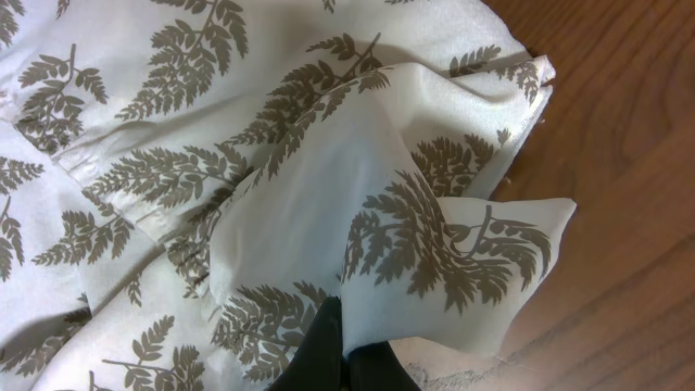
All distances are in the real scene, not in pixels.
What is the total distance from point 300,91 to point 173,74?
7.5cm

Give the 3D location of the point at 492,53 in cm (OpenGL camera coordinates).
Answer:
(8.0, 7.5, -18.9)

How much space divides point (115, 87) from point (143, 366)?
162mm

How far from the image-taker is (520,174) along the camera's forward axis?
0.626ft

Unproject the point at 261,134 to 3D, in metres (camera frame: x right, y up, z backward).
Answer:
(-0.046, 0.033, -0.197)

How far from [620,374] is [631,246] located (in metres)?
0.07

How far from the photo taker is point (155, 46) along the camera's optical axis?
19.9 cm

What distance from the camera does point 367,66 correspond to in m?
0.19

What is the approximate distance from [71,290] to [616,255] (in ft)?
1.04

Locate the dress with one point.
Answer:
[478, 261]

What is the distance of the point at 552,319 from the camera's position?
193mm

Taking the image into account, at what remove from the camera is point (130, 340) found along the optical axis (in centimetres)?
20.1

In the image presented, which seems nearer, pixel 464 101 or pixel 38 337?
pixel 464 101

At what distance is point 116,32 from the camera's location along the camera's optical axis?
0.649 feet

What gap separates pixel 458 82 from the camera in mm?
185

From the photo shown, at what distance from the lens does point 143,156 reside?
0.665 feet
